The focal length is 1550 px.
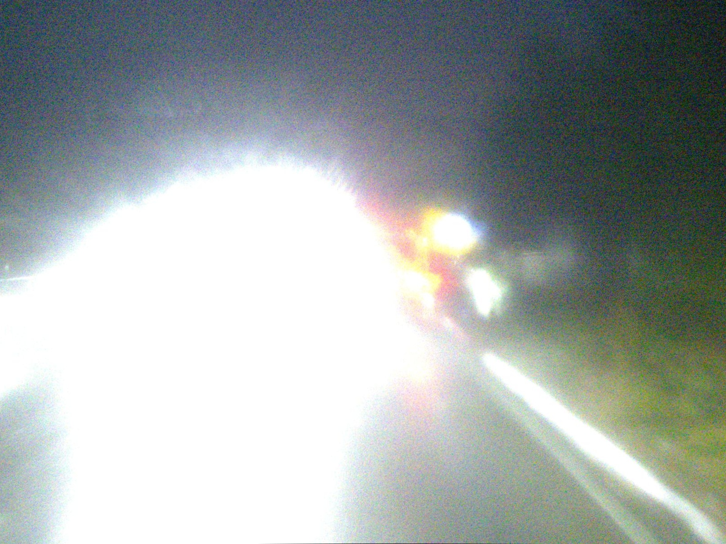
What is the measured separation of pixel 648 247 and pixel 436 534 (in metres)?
21.1

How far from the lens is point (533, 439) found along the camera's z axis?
11635 millimetres

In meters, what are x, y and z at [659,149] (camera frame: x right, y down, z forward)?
(5.43, -2.23, 28.35)

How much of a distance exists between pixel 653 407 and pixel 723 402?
54 centimetres

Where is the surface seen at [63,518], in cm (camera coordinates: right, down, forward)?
(-162, 133, 845)

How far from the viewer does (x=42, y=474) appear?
10072 mm

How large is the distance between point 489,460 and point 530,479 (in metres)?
0.95

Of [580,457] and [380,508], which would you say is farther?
[580,457]

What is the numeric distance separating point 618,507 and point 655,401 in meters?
2.84

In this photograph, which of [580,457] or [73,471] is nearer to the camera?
[73,471]

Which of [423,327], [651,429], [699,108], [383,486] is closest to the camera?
[383,486]

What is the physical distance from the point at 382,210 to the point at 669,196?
5.66 metres

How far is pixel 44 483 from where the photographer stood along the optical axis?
32.0 ft

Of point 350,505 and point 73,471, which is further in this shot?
point 73,471

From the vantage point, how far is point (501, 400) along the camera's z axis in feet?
47.5

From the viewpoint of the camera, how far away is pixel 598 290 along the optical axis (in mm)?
40354

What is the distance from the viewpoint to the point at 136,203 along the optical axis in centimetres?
7758

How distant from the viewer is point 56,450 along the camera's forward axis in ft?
35.6

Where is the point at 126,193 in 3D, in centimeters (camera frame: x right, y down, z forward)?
(-1176, -388, 7762)

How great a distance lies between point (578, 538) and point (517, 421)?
4802 millimetres

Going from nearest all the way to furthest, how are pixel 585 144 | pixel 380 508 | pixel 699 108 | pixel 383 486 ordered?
pixel 380 508 → pixel 383 486 → pixel 699 108 → pixel 585 144

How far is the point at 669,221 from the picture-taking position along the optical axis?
28725 mm

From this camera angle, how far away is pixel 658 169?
93.0 ft
